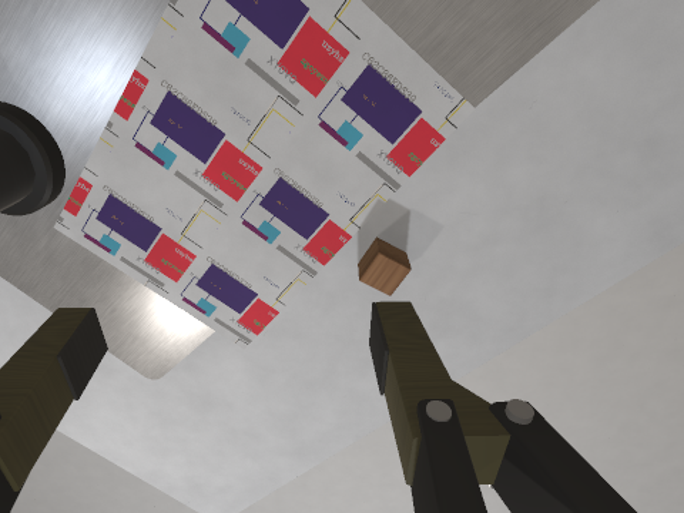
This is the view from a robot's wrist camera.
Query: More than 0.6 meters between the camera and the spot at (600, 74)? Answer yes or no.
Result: no
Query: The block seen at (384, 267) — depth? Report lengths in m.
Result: 0.334 meters
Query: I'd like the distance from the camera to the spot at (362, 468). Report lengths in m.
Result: 1.506 meters
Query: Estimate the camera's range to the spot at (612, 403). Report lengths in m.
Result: 1.342 meters
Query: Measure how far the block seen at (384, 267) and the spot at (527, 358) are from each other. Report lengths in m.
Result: 1.091 meters
